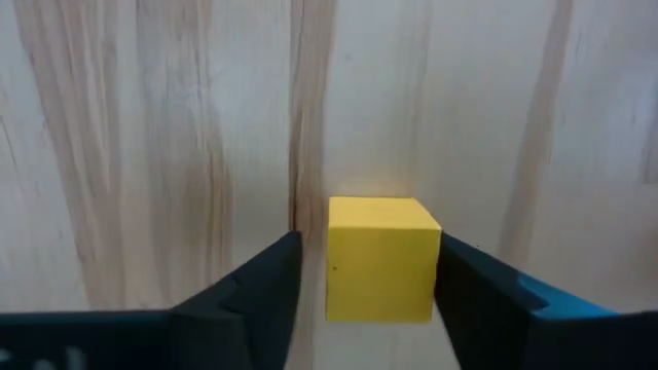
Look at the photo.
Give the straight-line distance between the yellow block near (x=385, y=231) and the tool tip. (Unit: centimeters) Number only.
2.0
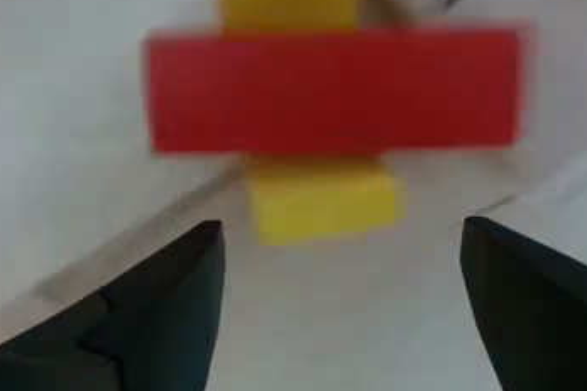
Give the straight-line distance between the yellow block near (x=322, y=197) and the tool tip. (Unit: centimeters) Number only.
1.0
